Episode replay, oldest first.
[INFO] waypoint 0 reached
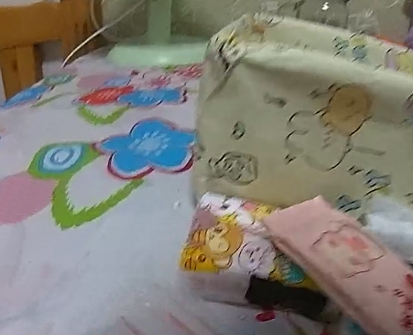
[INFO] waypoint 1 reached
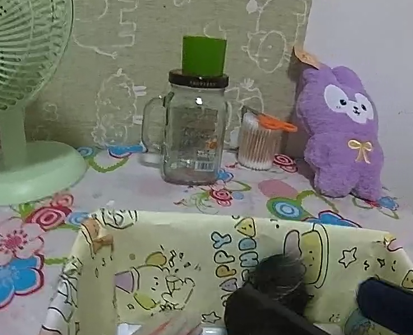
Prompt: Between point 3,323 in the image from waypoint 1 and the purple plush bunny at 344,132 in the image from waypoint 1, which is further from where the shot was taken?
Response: The purple plush bunny at 344,132 in the image from waypoint 1

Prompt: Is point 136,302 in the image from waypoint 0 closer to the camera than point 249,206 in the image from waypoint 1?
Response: Yes

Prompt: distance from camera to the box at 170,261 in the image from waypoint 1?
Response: 18.7 centimetres

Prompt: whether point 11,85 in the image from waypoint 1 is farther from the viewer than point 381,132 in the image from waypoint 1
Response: No

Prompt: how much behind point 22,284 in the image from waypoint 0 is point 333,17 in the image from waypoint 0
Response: 31.4 centimetres

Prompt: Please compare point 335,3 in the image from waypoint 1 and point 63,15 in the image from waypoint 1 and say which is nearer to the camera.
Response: Point 63,15 in the image from waypoint 1

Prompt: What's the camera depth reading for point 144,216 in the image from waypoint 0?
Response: 19.6 centimetres

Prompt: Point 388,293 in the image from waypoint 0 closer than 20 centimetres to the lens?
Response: Yes

